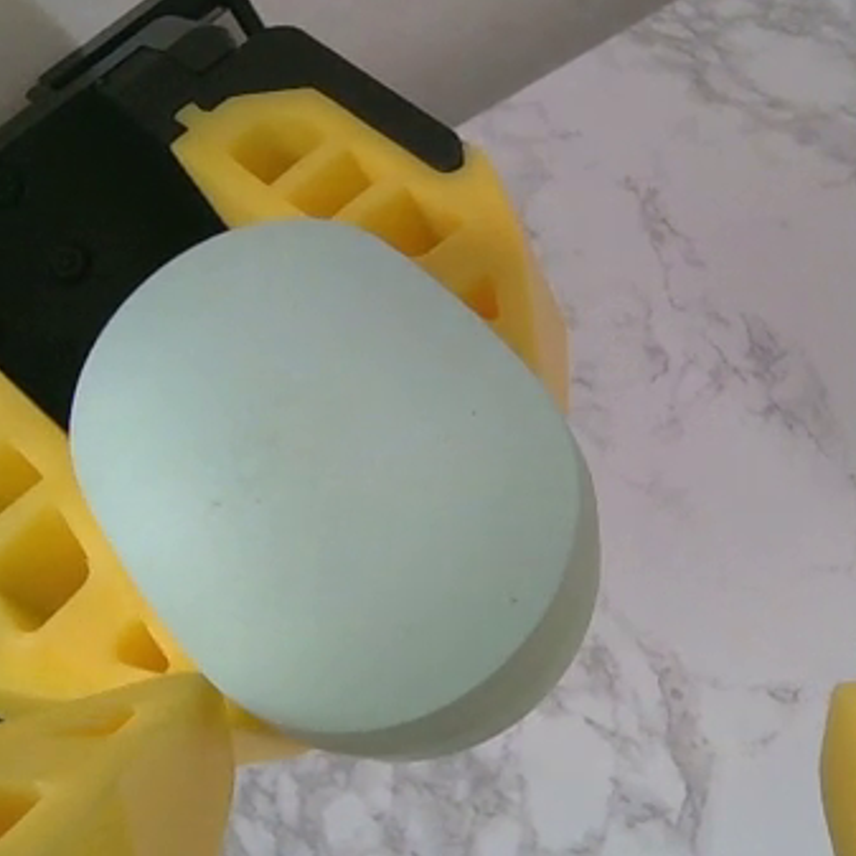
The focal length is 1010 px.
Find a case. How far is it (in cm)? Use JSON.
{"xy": [334, 486], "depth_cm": 8.5}
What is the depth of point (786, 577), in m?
0.441
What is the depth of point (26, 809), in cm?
6.9
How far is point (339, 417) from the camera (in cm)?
8.7
